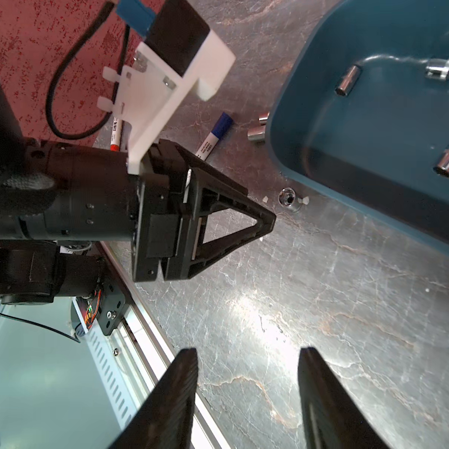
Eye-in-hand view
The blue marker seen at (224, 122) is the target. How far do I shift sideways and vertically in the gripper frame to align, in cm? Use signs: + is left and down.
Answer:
[2.9, -4.5]
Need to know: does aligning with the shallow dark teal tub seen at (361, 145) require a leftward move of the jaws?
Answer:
No
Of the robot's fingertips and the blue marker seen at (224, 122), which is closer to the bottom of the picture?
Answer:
The robot's fingertips
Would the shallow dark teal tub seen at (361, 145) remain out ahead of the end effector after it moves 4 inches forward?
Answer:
Yes
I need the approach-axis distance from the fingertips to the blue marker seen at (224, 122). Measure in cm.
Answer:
30.6
